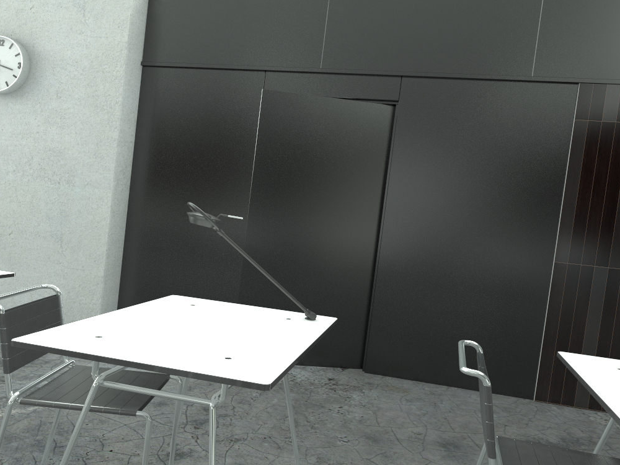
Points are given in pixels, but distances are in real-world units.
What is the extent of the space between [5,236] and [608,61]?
13.9ft

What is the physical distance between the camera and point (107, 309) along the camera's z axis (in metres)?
3.99

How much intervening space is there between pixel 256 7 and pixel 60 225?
209 centimetres

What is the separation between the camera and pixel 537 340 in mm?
3456

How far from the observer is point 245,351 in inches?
59.5

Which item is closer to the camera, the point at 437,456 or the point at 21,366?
the point at 21,366

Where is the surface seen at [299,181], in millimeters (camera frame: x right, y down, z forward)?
(-72, -338, 3630)

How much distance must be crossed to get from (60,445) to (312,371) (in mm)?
1730

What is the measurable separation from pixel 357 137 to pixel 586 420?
2.20 meters

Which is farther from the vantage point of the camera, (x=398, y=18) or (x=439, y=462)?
(x=398, y=18)

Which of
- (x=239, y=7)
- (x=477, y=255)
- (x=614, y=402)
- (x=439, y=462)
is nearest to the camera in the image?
(x=614, y=402)

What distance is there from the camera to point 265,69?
3809 mm

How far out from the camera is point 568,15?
11.1ft

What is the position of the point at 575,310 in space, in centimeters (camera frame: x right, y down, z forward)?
(163, 48, 338)

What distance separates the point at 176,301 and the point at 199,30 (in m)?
2.49

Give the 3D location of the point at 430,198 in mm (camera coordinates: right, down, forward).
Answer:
(783, -224, 3570)

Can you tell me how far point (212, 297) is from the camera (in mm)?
3932

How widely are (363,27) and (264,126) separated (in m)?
0.95

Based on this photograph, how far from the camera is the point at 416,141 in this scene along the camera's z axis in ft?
11.8

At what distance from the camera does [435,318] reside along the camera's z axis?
3590 mm

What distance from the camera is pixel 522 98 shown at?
11.3 ft

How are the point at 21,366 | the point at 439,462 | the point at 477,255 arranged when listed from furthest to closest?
the point at 477,255
the point at 439,462
the point at 21,366

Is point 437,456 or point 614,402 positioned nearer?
point 614,402
